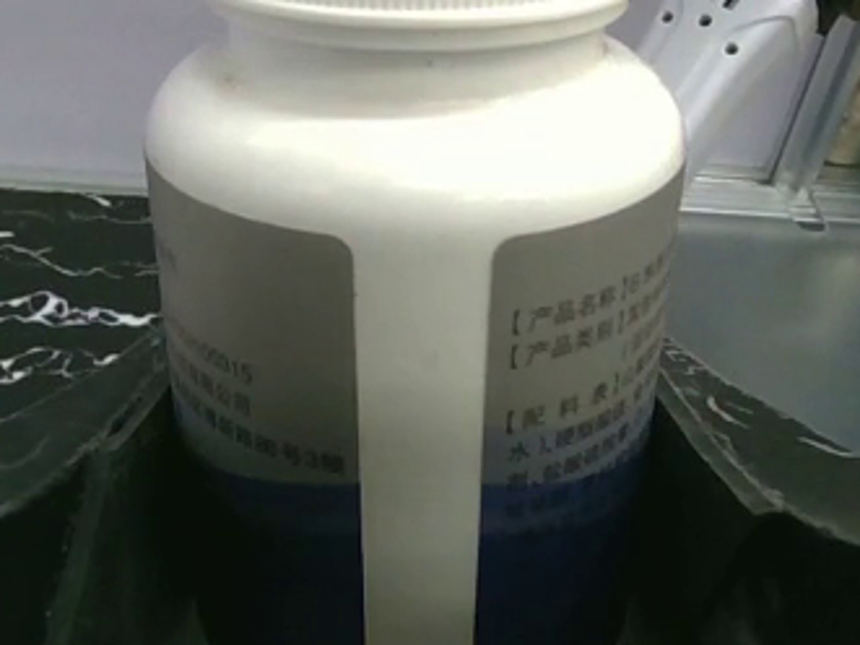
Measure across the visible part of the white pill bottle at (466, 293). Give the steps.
True span ≈ 4.5 cm
Opposite edges: (162, 293), (663, 293)
Span in the image = 663 - 162 = 501 px
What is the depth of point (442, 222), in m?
0.08
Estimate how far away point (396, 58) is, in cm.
7.5
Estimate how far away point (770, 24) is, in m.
0.44
